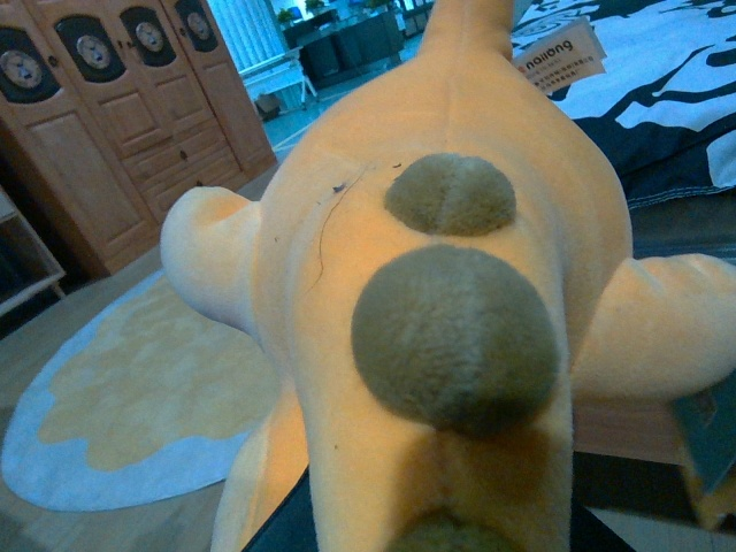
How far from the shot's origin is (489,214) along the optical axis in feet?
0.234

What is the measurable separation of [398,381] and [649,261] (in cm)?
9.9

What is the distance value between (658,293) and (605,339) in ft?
0.062

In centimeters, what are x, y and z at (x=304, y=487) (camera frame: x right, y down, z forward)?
(-1.0, 3.3, 7.2)

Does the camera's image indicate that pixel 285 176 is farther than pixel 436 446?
Yes

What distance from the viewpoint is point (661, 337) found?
0.369 ft

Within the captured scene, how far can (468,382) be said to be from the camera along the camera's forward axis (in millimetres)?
61

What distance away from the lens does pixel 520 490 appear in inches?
2.49

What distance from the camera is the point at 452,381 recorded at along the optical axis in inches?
2.41

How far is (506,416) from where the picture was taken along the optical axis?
2.48 inches

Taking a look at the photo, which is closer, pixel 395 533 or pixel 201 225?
pixel 395 533

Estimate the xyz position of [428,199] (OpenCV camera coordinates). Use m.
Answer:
(0.009, -0.013, 0.071)

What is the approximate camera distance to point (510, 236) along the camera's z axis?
0.241 ft

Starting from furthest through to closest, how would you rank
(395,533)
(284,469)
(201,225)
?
(201,225)
(284,469)
(395,533)

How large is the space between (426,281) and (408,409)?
0.018 m

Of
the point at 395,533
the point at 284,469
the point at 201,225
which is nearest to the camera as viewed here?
the point at 395,533

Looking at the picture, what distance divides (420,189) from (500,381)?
0.031 meters

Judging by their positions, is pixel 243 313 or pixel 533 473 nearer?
pixel 533 473

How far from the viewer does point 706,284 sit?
0.118 meters

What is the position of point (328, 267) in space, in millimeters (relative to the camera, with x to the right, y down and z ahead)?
(-7, -2, 75)

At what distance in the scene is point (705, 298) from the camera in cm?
11.5
